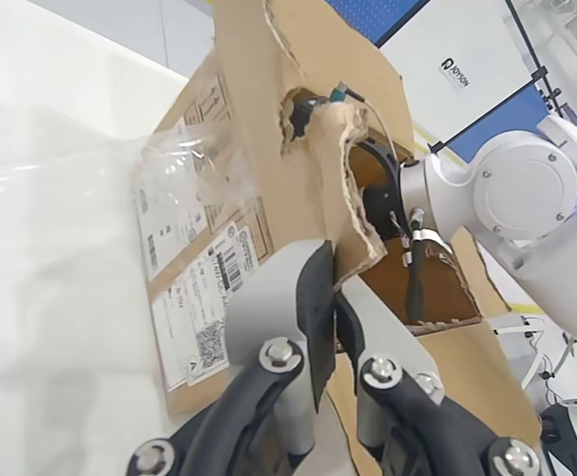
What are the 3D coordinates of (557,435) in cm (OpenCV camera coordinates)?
(174.3, 128.9, 210.0)

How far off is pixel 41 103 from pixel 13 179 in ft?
0.298

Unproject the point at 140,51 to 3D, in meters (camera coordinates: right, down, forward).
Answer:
(-0.531, -0.668, 1.443)

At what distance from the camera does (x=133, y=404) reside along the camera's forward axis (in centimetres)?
27.8

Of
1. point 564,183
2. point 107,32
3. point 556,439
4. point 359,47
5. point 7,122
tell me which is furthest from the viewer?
point 556,439

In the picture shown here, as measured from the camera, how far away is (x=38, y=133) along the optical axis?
34.7 centimetres

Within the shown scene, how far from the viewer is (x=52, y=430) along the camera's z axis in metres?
0.241

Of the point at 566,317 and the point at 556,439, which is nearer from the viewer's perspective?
the point at 566,317

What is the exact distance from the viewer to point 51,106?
36.8 cm

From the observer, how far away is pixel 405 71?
2.734 m

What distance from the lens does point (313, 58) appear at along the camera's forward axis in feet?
1.257

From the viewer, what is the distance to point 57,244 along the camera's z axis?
307 mm

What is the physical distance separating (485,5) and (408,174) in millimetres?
2740

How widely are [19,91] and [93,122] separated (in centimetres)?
6.1

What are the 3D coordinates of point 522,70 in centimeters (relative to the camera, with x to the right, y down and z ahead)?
(186.8, -136.1, 286.4)

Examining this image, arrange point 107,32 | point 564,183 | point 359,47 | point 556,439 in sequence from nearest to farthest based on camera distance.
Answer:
point 564,183 < point 359,47 < point 107,32 < point 556,439

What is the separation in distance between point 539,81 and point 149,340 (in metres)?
3.811

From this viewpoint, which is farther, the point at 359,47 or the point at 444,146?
the point at 444,146

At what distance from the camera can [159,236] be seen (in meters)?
0.313

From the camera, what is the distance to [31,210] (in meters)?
0.309

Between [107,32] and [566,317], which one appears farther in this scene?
[107,32]

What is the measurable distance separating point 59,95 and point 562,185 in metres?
0.442

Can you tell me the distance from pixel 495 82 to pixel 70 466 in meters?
3.551
